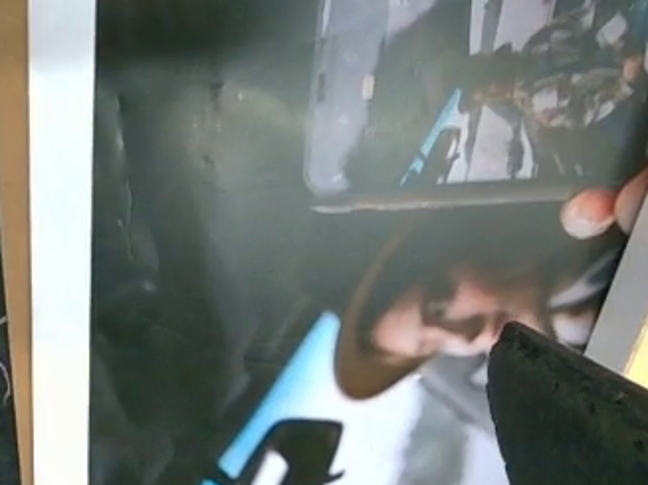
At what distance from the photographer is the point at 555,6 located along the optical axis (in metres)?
0.237

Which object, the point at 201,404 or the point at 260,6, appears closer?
the point at 260,6

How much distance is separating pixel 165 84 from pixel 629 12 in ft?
0.421

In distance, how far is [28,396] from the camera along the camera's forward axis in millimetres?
255

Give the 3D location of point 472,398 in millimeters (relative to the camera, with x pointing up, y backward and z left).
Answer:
(-52, -291, -48)

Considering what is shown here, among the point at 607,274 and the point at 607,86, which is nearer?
the point at 607,86

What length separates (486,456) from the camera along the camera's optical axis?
0.304 m

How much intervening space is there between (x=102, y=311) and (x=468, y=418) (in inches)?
5.07

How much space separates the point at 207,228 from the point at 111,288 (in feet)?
0.108

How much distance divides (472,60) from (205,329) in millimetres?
109

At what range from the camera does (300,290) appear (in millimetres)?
259

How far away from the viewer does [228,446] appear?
27.8 centimetres

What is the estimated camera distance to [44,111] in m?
0.218

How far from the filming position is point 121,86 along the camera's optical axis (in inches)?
8.67

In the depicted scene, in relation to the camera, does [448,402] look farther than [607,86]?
Yes

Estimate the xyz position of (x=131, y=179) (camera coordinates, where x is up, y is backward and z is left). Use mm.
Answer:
(17, -232, 53)

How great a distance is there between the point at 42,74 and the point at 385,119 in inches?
3.67

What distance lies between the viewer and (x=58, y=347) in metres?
0.248

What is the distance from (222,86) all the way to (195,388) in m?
0.097

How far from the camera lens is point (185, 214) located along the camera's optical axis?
0.788 ft

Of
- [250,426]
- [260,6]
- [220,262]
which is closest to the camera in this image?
[260,6]

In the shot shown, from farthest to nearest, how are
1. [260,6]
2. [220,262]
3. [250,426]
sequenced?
1. [250,426]
2. [220,262]
3. [260,6]

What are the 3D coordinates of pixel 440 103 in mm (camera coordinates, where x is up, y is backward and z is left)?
(39, -242, -32)
